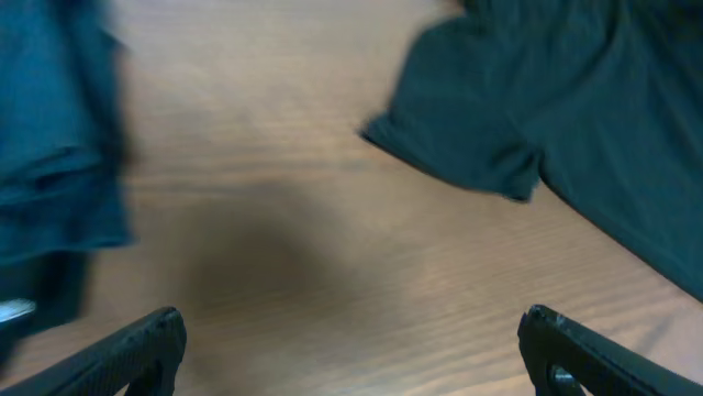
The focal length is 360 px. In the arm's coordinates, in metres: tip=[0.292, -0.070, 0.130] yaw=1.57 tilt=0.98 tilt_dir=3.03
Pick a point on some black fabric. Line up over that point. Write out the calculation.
Black fabric: pixel (550, 89)
Spot straight below the gripper: (313, 367)
Error right in the picture ≈ 0.228 m
Error up in the picture ≈ 0.267 m
Picture right, in the arm's axes = (cos(yaw), sin(yaw)) = (cos(1.57), sin(1.57)) = (0.001, 1.000)
Picture up, in the arm's axes = (-sin(yaw), cos(yaw)) = (-1.000, 0.001)
Move = error right × picture right + error up × picture up = 0.228 × (0.001, 1.000) + 0.267 × (-1.000, 0.001) = (-0.267, 0.228) m
Goal = tip + move = (0.292, -0.070) + (-0.267, 0.228) = (0.025, 0.158) m
Length of the move = √((-0.267)² + 0.228²) = 0.351 m
Lined up before moving (within 0.02 m)? 0.351 ≥ 0.02, so no
